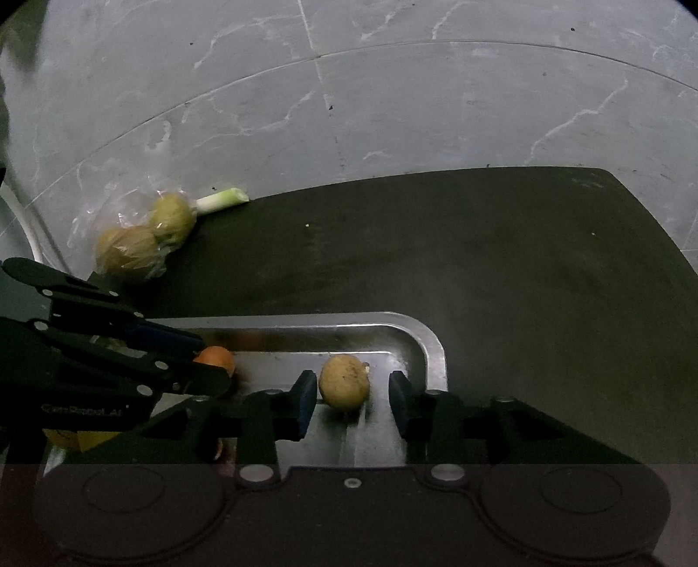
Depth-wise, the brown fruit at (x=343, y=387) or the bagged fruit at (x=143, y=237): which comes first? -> brown fruit
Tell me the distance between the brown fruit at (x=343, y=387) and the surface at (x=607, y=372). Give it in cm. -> 16.0
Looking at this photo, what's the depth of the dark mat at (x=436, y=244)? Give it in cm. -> 24.9
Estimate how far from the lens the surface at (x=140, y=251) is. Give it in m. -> 0.281
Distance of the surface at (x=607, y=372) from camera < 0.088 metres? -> Nope.
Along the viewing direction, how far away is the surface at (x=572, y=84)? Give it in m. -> 0.219
